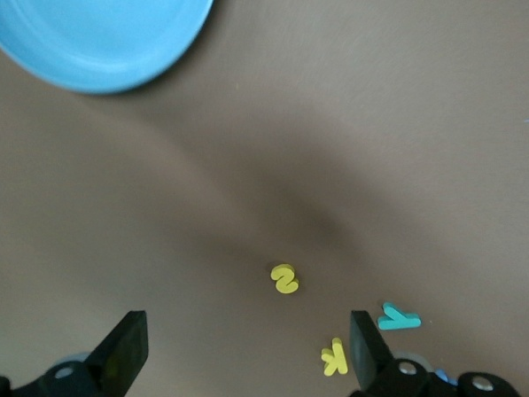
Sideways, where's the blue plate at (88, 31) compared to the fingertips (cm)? Estimate: 12.8 cm to the left.
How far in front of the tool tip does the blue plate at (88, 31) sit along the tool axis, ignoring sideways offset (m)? I'd say 0.108 m.
